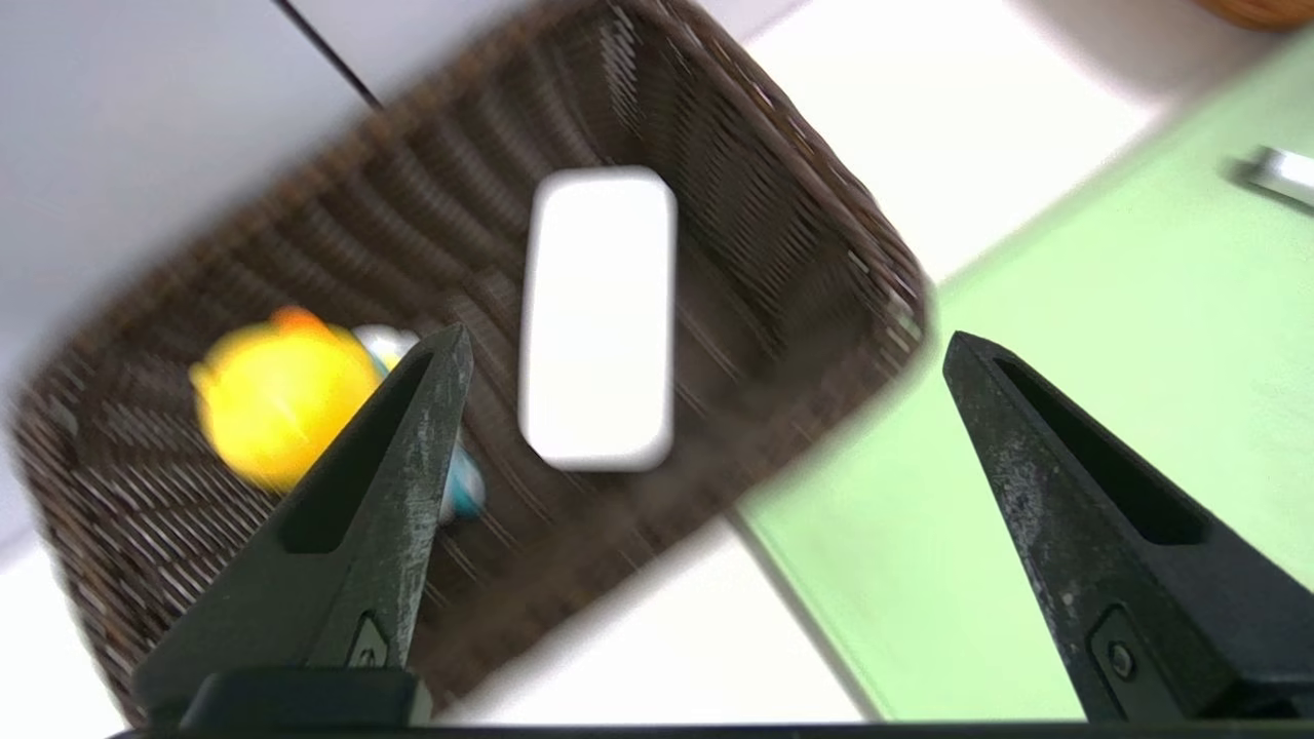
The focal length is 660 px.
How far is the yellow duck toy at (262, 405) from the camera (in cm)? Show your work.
Actual span ~ 5.7 cm
Opposite edges: (215, 453), (340, 328)
Span in the image = sqrt((340 - 215)**2 + (453 - 328)**2) = 177 px
Depth = focal length * actual span / span in the image = 660 * 5.7 / 177 = 21.3 cm
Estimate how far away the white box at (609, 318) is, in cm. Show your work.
Actual span ~ 6.5 cm
Opposite edges: (521, 317), (674, 320)
Span in the image = sqrt((674 - 521)**2 + (320 - 317)**2) = 153 px
Depth = focal length * actual span / span in the image = 660 * 6.5 / 153 = 28.0 cm
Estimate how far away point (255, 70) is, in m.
0.218
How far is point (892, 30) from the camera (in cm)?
34.6
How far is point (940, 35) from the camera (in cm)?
34.0
